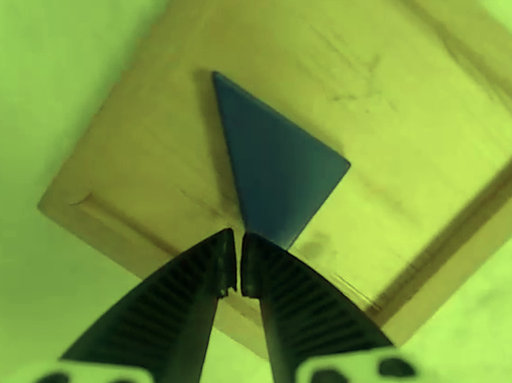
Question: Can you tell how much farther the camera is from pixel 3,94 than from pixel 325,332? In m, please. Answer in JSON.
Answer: {"value_m": 0.035}

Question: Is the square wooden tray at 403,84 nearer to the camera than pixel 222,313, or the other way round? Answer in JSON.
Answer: {"value": "square wooden tray at 403,84"}

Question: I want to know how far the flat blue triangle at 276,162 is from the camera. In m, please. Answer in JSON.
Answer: {"value_m": 0.122}

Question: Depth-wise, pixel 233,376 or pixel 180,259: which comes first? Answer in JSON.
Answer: {"value": "pixel 180,259"}

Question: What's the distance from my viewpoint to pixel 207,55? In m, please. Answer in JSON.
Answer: {"value_m": 0.118}

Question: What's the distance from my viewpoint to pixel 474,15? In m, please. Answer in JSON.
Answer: {"value_m": 0.111}

